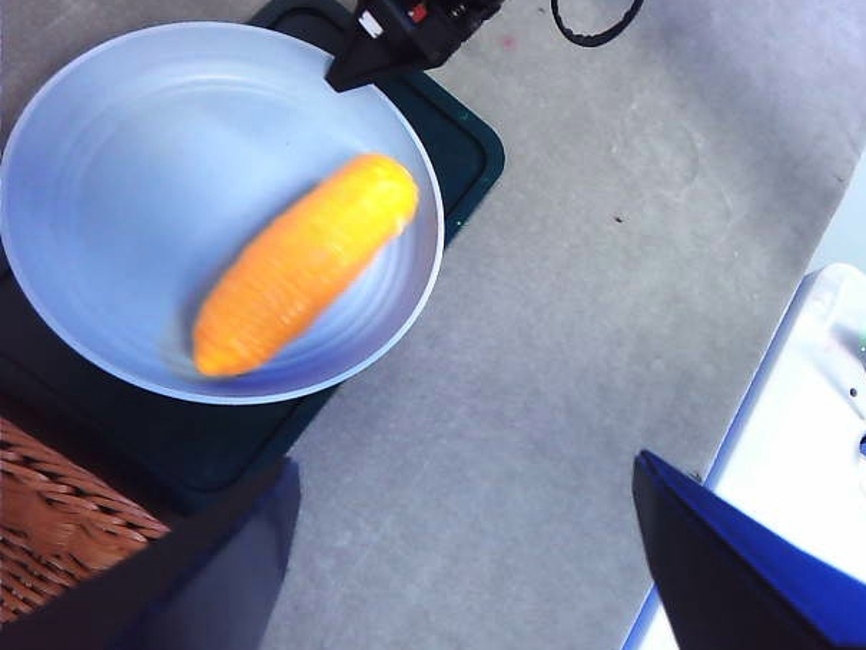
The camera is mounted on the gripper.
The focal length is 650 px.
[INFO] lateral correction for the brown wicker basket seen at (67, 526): left
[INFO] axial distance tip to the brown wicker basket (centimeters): 11.0
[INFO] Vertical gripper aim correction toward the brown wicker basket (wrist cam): down
